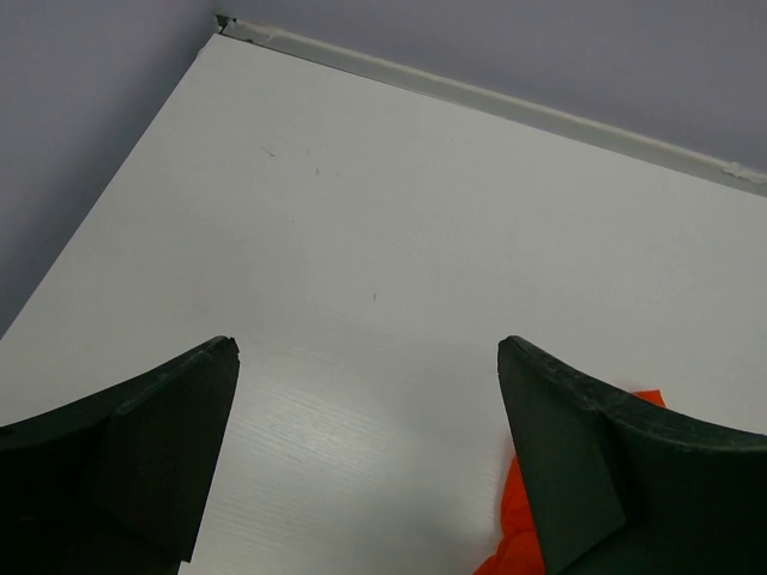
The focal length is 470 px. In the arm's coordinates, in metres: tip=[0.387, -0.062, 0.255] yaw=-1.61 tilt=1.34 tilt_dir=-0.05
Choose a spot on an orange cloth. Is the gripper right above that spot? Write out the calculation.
Orange cloth: at (518, 556)
Going straight down, the gripper lands at: (358, 449)
Error right in the image ≈ 0.116 m
Error up in the image ≈ -0.074 m
Image right, in the arm's axes = (cos(yaw), sin(yaw)) = (cos(-1.61), sin(-1.61)) = (-0.039, -0.999)
Image up, in the arm's axes = (-sin(yaw), cos(yaw)) = (0.999, -0.039)
Move = error right × image right + error up × image up = 0.116 × (-0.039, -0.999) + (-0.074) × (0.999, -0.039) = (-0.078, -0.113) m
Target = tip + move = (0.387, -0.062) + (-0.078, -0.113) = (0.309, -0.175) m
Length of the move = √((-0.078)² + (-0.113)²) = 0.137 m
Lined up (within 0.02 m)? 0.137 ≥ 0.02, so no
